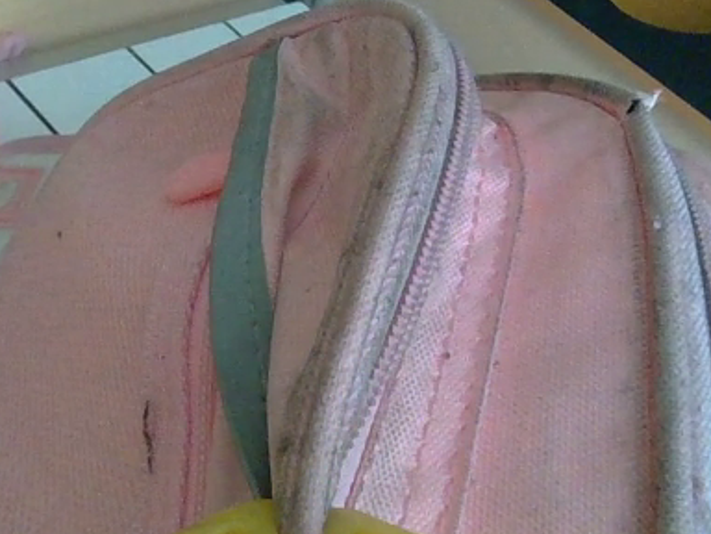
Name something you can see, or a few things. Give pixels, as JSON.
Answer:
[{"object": "student bag", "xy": [56, 386]}]

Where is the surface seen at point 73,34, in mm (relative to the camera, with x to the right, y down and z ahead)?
(-208, -172, 520)

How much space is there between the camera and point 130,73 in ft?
1.684

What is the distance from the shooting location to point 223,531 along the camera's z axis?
0.081 meters

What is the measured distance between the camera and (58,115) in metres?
0.460

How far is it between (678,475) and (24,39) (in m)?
0.501

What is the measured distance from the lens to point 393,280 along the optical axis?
0.113 metres

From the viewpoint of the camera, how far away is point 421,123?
0.122 m

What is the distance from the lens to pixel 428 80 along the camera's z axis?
0.128 m

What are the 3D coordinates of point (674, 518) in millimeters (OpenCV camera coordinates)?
(49, 39, 118)

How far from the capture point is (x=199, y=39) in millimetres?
571

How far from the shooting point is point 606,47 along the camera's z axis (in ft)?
1.913
